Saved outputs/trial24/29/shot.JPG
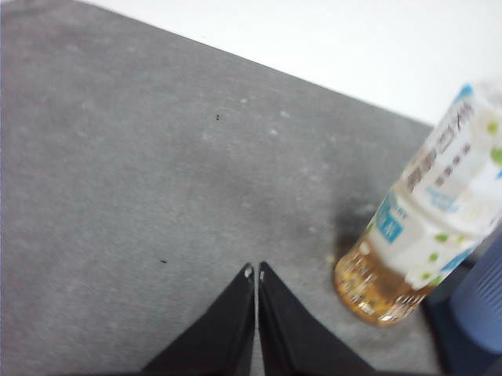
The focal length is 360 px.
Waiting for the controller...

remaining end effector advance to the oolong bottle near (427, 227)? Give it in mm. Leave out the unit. 90
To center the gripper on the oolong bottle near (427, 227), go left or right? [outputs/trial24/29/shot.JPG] right
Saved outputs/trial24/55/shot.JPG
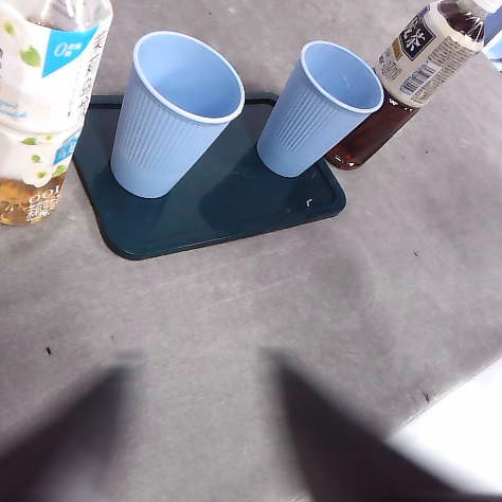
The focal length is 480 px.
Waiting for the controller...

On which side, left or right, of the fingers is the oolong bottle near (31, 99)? left
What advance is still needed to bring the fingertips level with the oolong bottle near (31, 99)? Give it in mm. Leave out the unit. 149
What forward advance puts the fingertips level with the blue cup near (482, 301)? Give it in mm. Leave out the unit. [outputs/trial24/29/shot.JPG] 124
